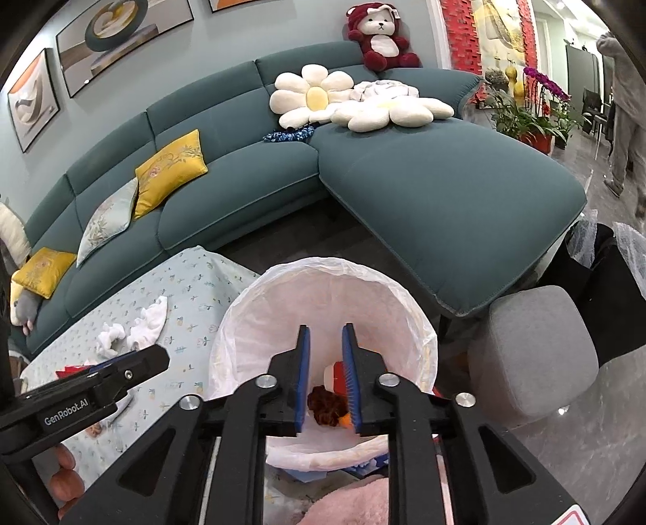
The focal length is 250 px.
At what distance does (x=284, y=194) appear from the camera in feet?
2.97

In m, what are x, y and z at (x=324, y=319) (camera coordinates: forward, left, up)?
(0.392, 0.000, -0.075)

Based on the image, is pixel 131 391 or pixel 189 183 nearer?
pixel 131 391

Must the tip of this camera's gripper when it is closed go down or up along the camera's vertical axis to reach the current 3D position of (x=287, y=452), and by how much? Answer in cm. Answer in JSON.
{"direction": "down", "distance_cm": 12.7}

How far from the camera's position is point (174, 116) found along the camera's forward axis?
1036mm

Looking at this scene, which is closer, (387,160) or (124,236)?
(387,160)

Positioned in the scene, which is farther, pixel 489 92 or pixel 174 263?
pixel 489 92

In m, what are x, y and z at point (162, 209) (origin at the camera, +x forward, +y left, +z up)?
(0.909, 0.714, 0.274)

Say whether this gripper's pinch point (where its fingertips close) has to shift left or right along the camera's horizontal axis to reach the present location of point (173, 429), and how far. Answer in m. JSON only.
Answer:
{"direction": "left", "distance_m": 0.047}

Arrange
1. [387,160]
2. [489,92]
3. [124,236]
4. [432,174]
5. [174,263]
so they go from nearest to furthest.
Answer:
[174,263], [432,174], [387,160], [124,236], [489,92]

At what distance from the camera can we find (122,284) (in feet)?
2.58

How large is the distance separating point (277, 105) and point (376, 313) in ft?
4.16

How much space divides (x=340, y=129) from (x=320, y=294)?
831mm

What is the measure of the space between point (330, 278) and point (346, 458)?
0.744 feet

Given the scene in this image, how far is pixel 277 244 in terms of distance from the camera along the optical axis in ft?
3.79

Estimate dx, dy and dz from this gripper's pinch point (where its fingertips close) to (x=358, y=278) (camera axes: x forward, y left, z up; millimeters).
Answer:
(185, -42, 29)

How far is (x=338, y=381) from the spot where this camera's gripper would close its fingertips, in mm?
322

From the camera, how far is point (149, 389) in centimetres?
27.9

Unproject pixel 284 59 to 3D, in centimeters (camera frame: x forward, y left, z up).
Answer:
(107.5, 24.1, 126.0)

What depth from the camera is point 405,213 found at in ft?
1.70

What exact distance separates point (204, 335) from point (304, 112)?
4.077ft

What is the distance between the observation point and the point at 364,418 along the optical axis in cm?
6.6

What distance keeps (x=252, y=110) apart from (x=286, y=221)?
26.48 inches

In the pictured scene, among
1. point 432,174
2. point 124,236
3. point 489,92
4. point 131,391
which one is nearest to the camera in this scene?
point 131,391

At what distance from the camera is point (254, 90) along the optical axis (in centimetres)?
112.9

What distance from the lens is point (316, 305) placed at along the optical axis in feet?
1.23

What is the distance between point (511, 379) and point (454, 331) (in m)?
0.33
